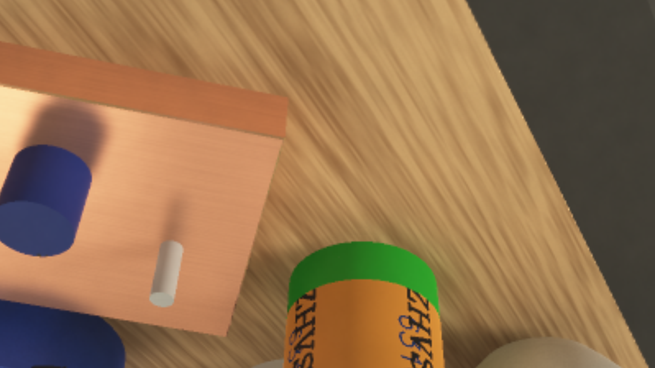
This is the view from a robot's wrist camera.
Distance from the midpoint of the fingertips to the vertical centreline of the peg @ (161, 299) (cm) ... 6.2cm
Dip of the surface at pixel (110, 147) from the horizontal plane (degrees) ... 0°
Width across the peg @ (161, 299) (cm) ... 0.7cm
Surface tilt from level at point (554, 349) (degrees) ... 52°
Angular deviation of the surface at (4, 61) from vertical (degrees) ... 0°
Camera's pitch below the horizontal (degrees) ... 43°
